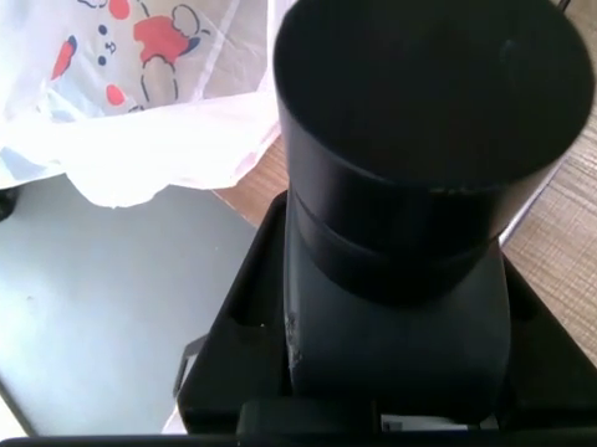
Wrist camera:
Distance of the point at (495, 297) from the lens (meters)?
I'd estimate 0.070 meters.

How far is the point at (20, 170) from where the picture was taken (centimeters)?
It's about 23.9 centimeters away.

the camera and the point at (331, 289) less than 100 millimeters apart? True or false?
true

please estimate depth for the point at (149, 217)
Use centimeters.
137.1 centimeters, roughly.

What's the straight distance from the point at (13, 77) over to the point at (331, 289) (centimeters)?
Roughly 24.8 centimeters in a straight line.

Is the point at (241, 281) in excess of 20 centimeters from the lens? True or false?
false

